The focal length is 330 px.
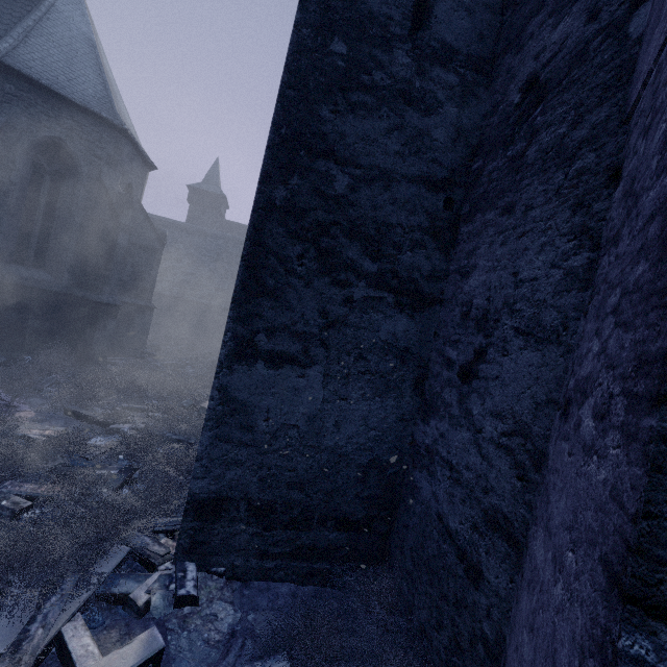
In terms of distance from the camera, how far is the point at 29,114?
8586 mm

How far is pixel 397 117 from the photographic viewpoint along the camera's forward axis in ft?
12.9

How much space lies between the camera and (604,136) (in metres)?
2.35

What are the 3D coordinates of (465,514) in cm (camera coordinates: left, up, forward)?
(-115, -157, 290)

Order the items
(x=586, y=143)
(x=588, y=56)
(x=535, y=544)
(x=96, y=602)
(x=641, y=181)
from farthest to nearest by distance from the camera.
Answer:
1. (x=96, y=602)
2. (x=588, y=56)
3. (x=586, y=143)
4. (x=535, y=544)
5. (x=641, y=181)

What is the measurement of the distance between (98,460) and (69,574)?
2671mm

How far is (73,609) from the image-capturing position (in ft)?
9.32

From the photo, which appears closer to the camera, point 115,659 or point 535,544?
point 535,544

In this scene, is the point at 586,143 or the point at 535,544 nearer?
the point at 535,544

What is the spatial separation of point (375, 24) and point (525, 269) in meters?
3.39

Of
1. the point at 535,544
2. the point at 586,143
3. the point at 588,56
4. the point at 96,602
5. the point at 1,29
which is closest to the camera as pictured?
the point at 535,544

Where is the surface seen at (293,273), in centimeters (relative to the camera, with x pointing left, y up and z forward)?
(45, 67, 375)

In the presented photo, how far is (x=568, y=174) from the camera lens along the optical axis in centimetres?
260

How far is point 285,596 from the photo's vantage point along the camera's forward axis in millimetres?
3660

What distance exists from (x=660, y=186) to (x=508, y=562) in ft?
8.02

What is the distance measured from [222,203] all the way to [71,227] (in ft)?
106

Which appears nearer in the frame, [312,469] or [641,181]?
[641,181]

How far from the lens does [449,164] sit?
4.08m

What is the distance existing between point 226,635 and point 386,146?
531 cm

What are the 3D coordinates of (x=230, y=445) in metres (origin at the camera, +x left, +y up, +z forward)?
(1.13, -1.23, 3.66)

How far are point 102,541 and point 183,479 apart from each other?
142 cm

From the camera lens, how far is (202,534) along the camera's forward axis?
11.9 ft

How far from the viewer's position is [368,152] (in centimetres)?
388
